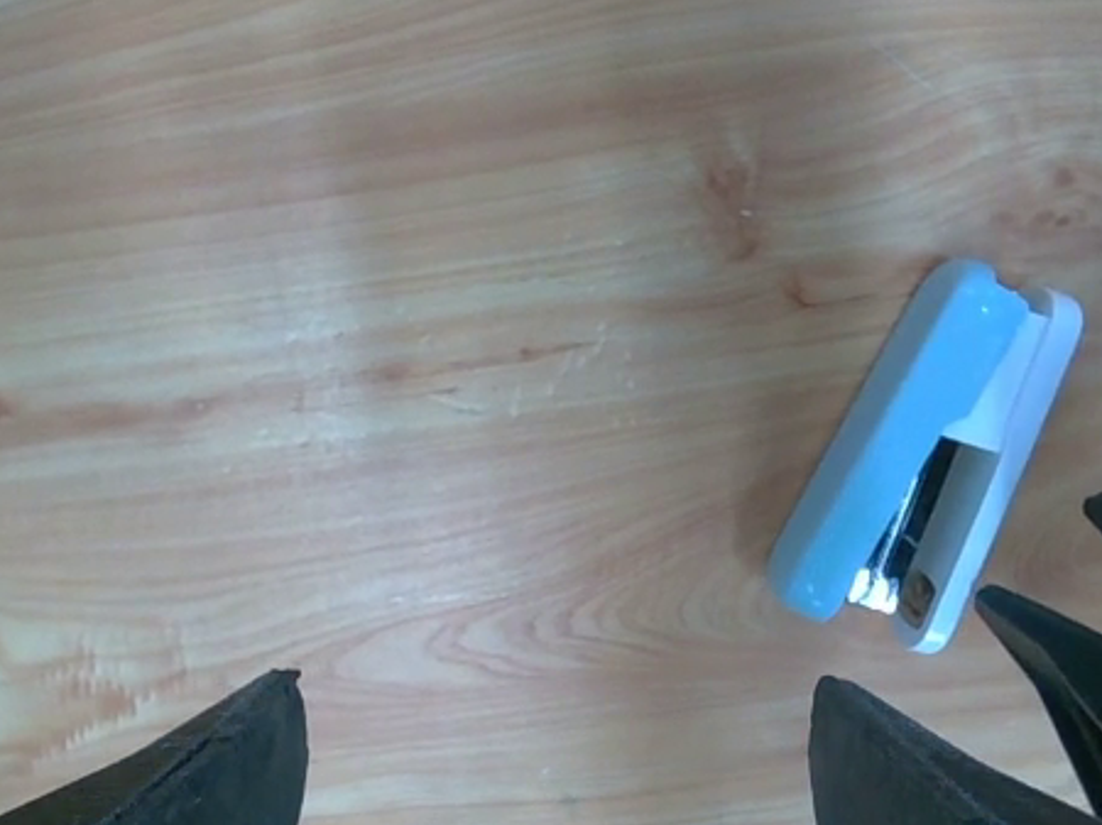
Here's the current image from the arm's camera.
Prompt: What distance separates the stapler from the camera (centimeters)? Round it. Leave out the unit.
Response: 29

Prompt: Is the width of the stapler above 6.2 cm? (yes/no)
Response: no

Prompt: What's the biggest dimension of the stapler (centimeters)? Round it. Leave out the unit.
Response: 9

